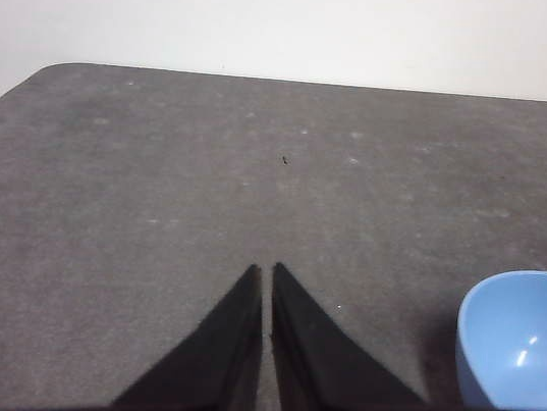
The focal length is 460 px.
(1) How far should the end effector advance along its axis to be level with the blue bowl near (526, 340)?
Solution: About 112 mm
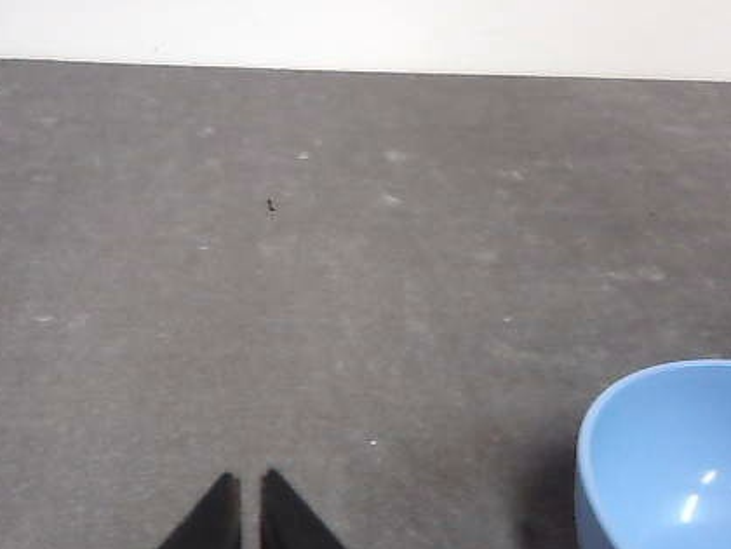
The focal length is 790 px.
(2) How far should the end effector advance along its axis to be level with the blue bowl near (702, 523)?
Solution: About 118 mm
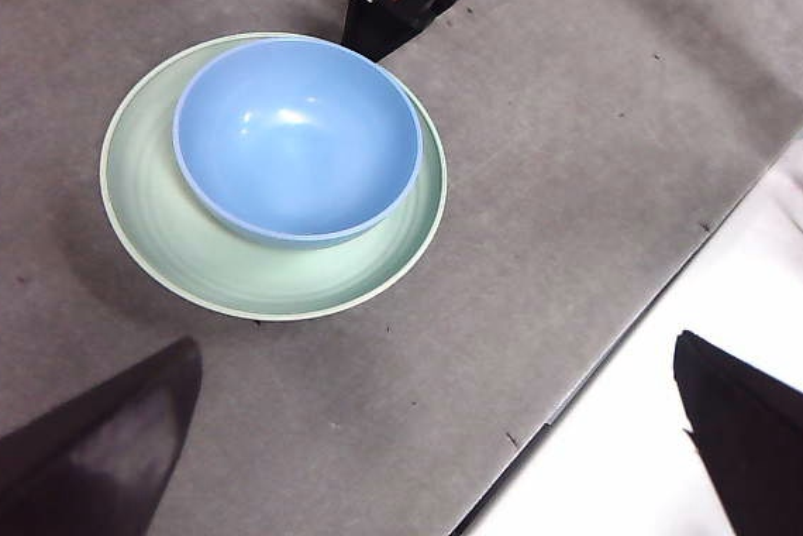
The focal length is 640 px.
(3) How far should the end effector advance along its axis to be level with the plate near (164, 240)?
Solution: About 206 mm
